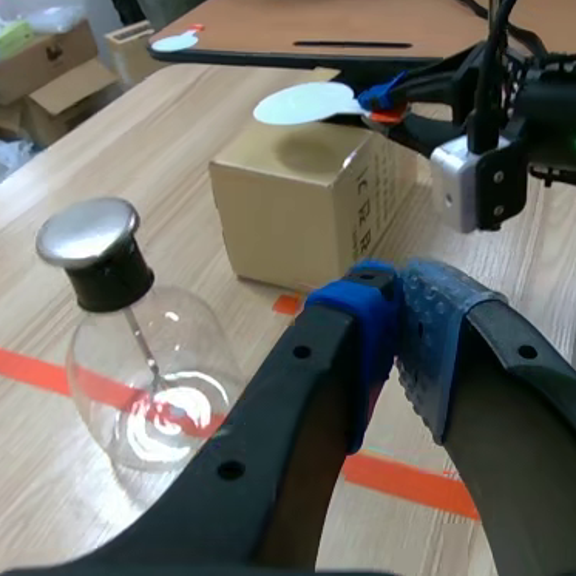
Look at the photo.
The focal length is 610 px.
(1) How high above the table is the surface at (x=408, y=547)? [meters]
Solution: Its height is 0.000 m.
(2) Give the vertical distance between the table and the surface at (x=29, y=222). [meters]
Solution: It's 0.000 m up.
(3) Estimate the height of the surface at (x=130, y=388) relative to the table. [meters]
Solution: It's 0.069 m up.
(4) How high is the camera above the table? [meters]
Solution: It's 0.319 m up.
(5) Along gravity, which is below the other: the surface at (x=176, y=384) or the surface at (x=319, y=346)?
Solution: It's the surface at (x=176, y=384).
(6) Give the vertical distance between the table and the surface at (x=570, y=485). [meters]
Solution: Its height is 0.248 m.
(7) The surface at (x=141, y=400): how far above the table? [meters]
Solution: Its height is 0.060 m.
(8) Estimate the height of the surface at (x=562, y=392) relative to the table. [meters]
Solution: Its height is 0.251 m.
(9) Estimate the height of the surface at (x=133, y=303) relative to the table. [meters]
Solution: Its height is 0.113 m.
